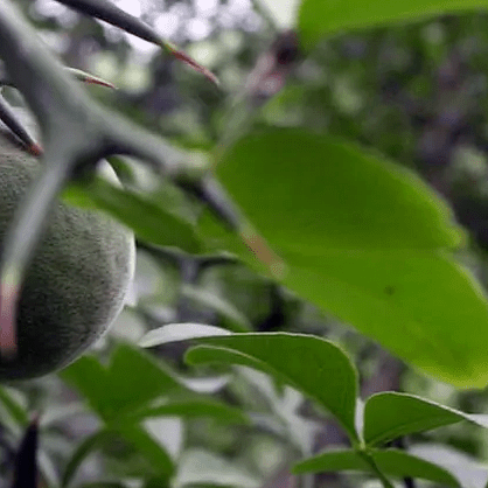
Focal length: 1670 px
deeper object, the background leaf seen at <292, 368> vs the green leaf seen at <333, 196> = the background leaf
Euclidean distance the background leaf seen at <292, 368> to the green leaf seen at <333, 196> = 10.4 centimeters
